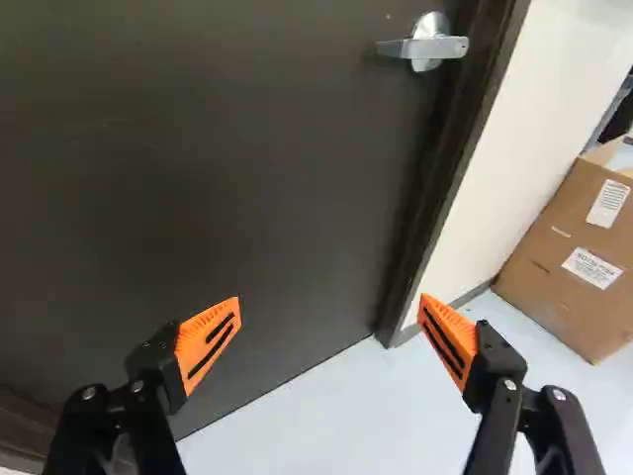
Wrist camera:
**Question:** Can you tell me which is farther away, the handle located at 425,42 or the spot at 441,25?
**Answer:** That would be the spot at 441,25.

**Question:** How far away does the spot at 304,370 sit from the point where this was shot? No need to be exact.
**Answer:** Depth: 941 mm.

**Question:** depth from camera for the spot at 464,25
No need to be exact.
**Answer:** The camera is 412 mm from the spot at 464,25.

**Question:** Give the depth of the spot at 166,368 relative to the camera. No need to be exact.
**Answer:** That's 110 mm.

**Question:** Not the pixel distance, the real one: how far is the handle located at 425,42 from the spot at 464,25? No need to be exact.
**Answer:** Looks like 173 mm.

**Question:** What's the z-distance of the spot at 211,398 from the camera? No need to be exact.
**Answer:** It's about 698 mm away.

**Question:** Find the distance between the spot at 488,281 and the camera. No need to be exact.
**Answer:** Roughly 1250 mm from the viewpoint.

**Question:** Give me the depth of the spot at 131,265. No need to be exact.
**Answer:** Its depth is about 359 mm.

